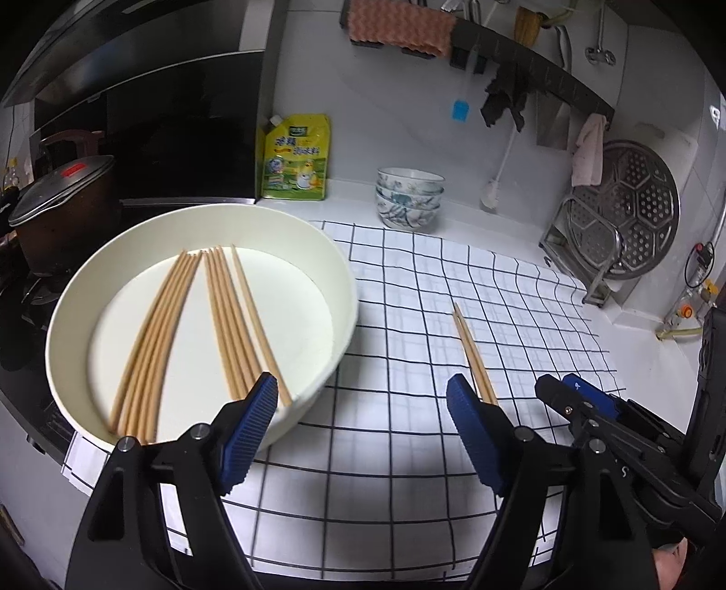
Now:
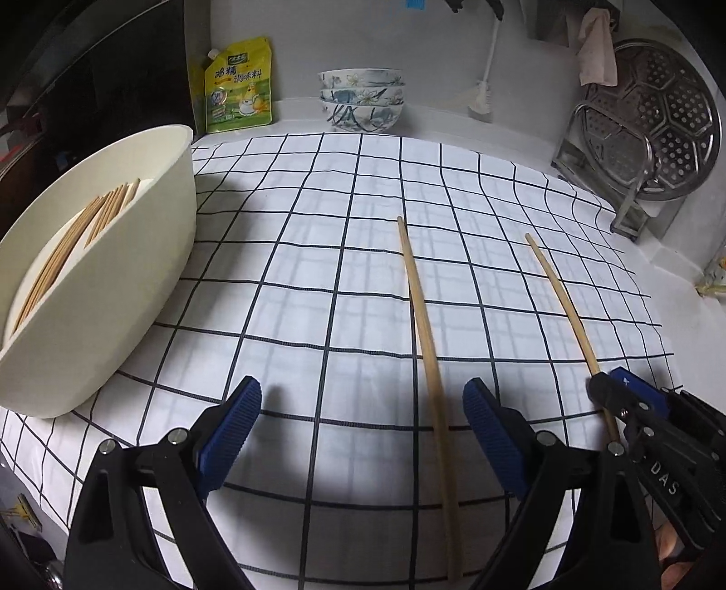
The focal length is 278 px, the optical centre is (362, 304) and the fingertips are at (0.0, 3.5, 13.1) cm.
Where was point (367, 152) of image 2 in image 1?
[417, 250]
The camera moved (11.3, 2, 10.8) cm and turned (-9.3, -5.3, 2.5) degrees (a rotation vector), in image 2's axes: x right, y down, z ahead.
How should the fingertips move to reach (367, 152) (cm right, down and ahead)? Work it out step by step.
Same point in image 1: (417, 250)
Lens distortion: noticeable, but triangulation still works here
With the camera's turn undone = (417, 250) rotated by (9.3, 5.3, -2.5) degrees = (444, 196)
Shift in x = 444 - 367 = 77 px
Pixels from centre = 444 - 362 = 82 px
Depth = (focal length × move right - pixels from centre × move ahead) / shift = (278 × 11.3 - 82 × 10.8) / 77 = (3141.4 - 885.6) / 77 = 2255.8 / 77 = 29.3 cm
Right of the camera ≈ 0.6 cm
Down from the camera ≈ -17.9 cm
Offset = (right, down, depth) - fingertips = (0.6, -17.9, 29.3) - (0.0, 3.5, 13.1) = (0.6, -21.4, 16.2) cm
Would closing now pinch that exact spot? no
